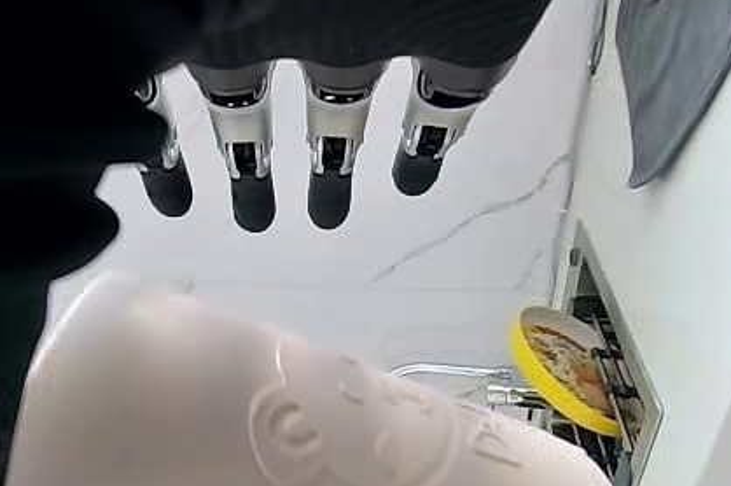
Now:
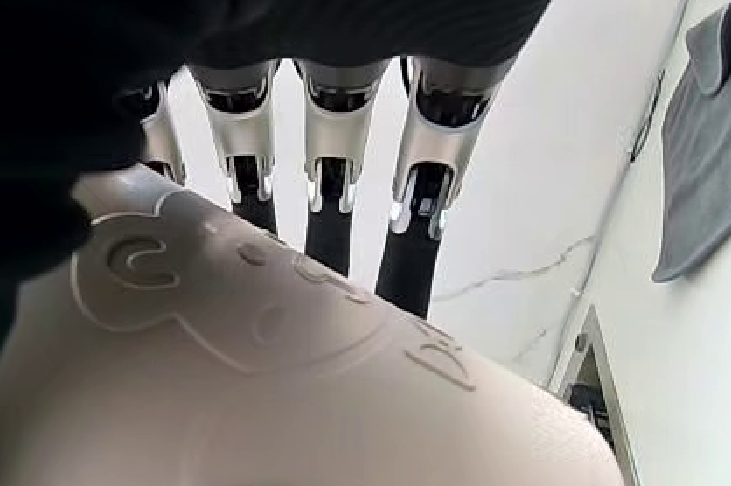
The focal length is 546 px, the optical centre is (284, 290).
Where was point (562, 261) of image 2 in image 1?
[543, 183]
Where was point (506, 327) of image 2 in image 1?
[502, 257]
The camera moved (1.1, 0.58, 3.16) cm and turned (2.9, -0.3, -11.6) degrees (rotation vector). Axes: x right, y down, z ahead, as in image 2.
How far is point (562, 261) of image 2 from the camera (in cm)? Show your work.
Same point in image 1: (543, 183)
Lens distortion: small
With the camera's turn undone = (543, 183) rotated by (-2.9, 0.3, 11.6) degrees = (558, 265)
Shift in x = 558 − 562 = -4 px, too small to triangulate
Depth by eye ≈ 81.2 cm
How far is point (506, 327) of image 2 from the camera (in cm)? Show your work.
Same point in image 1: (502, 257)
Lens distortion: small
With the camera's turn undone = (502, 257) rotated by (-2.9, 0.3, 11.6) degrees = (505, 329)
Shift in y = 329 − 327 = 2 px, too small to triangulate
Depth by eye ≈ 88.5 cm
